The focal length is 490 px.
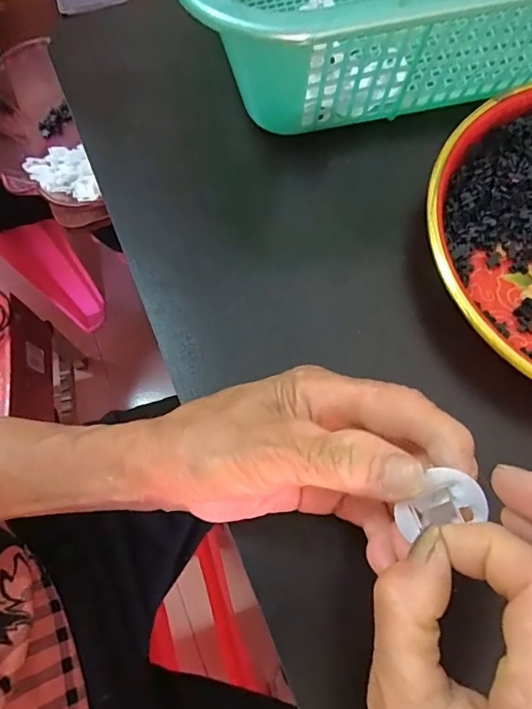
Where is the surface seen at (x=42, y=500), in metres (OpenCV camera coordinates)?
(-0.116, 0.076, 0.256)

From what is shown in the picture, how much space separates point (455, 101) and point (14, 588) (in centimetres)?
43.1

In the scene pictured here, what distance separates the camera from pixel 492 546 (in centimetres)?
15.2

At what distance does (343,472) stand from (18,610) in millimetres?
261

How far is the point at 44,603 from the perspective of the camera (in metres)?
0.346

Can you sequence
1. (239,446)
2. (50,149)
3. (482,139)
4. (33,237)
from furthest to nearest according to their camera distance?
(33,237) → (50,149) → (482,139) → (239,446)

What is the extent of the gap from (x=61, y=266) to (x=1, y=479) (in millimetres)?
810

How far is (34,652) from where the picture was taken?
321 mm

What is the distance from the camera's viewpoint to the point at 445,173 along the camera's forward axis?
284 millimetres

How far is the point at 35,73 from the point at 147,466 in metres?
0.628

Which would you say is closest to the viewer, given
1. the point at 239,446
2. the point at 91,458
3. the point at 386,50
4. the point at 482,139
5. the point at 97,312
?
the point at 239,446

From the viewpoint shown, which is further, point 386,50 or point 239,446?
point 386,50

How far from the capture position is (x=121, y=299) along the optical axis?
4.027 feet

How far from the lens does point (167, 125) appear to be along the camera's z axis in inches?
15.04

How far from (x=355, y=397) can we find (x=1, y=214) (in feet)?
2.711

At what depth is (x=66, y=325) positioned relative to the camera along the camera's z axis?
110.6cm

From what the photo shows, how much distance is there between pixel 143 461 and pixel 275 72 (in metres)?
0.208

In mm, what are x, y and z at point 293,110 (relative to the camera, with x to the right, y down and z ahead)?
(16, -145, 292)

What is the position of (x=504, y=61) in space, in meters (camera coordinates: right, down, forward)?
(0.144, -0.177, 0.295)

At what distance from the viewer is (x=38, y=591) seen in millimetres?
345

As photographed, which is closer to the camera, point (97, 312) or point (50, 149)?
point (50, 149)

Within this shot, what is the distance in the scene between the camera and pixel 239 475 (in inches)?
7.54
